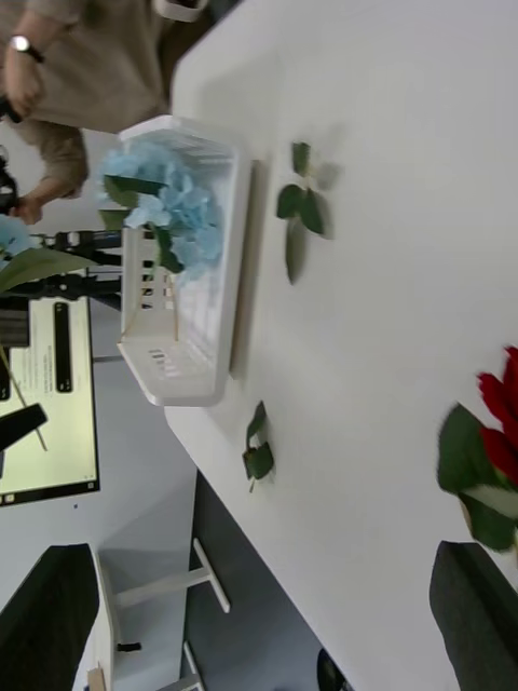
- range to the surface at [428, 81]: 31 cm
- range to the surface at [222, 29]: 61 cm
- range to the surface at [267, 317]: 54 cm
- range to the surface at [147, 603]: 313 cm
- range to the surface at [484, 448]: 23 cm
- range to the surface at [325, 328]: 43 cm
